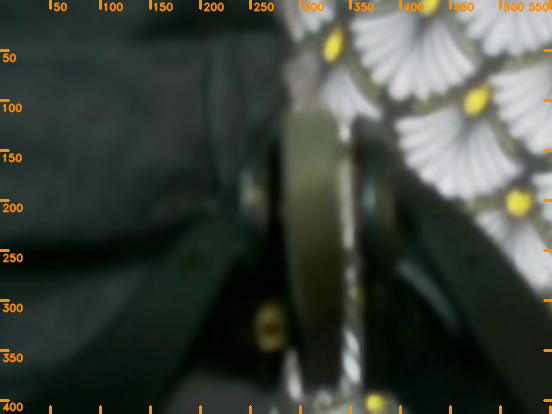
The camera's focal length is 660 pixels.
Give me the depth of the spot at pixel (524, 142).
The depth is 167 millimeters.
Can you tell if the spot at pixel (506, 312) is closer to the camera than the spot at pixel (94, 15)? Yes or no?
yes
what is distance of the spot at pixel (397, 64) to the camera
Estimated at 169 millimeters.
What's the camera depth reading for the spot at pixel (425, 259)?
Looks like 82 millimeters.
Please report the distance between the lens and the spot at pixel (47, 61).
171 millimeters from the camera.
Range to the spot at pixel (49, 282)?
The camera is 172 millimeters from the spot at pixel (49, 282).
